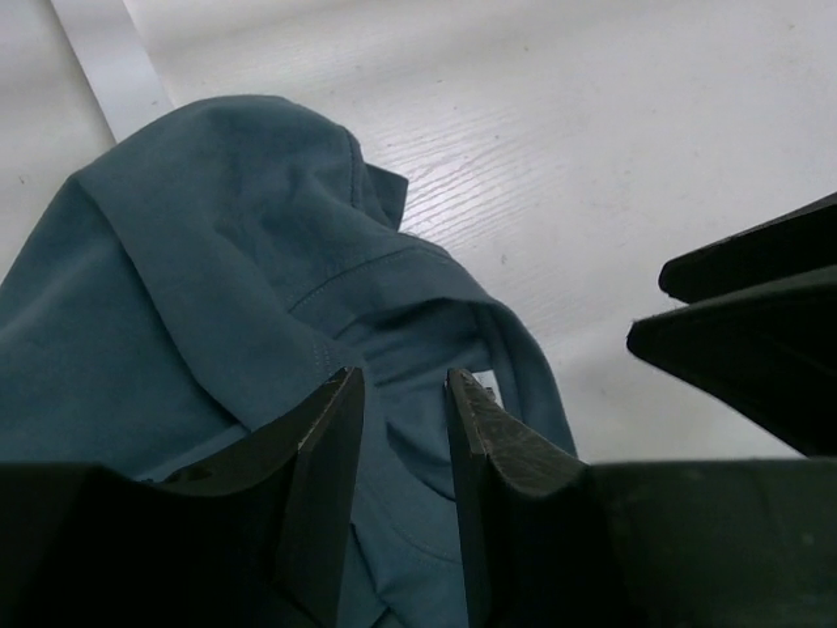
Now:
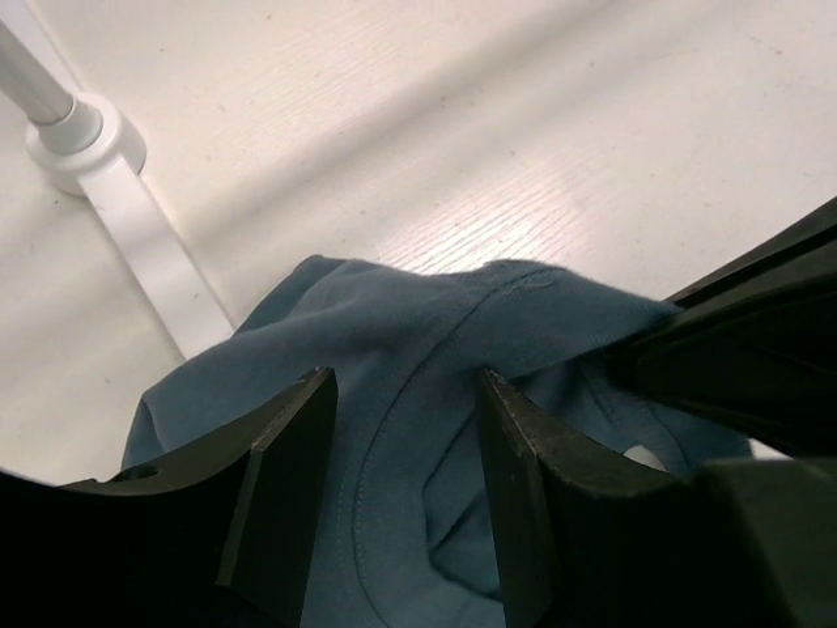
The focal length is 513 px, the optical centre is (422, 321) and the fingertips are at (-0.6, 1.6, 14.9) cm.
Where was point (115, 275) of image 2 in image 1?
[48, 56]
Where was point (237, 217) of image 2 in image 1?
[212, 32]
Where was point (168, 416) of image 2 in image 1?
[122, 216]
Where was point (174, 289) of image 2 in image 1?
[127, 87]
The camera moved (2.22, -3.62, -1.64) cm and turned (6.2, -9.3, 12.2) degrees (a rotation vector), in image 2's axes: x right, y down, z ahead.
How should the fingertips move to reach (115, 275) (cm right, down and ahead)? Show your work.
Same point in image 1: (48, 56)
Lens distortion: small
Corrected for the turn = (48, 56) rotated by (-6.2, 9.3, -12.2) degrees = (139, 209)
Shift in y = 209 - 275 = -66 px
Pixels from centre = 209 - 321 = -112 px
Depth = (focal length * move down - pixels from centre * move ahead) / shift = (513 * (-3.62) - (-112) * (-1.64)) / (-66) = (-1857.06 - 183.68) / (-66) = -2040.74 / (-66) = 30.9 cm
Right of the camera: about -18.7 cm
Down from the camera: about -2.8 cm
From the fingertips = (right, down, depth) - fingertips = (-18.7, -2.8, 30.9) - (-0.6, 1.6, 14.9) = (-18.1, -4.4, 16.0) cm
Between the fingers? no
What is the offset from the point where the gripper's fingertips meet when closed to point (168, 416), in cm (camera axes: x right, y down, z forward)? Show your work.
Same point in image 1: (122, 216)
Lens distortion: small
Corrected for the turn = (122, 216) rotated by (-6.2, 9.3, -12.2) degrees = (219, 330)
Shift in y = 330 - 416 = -86 px
Pixels from centre = 330 - 321 = 9 px
Depth = (focal length * move down - pixels from centre * move ahead) / shift = (513 * (-3.62) - 9 * (-1.64)) / (-86) = (-1857.06 - (-14.76)) / (-86) = -1842.3 / (-86) = 21.4 cm
Right of the camera: about -10.7 cm
Down from the camera: about 4.0 cm
From the fingertips = (right, down, depth) - fingertips = (-10.7, 4.0, 21.4) - (-0.6, 1.6, 14.9) = (-10.1, 2.4, 6.5) cm
Between the fingers? no
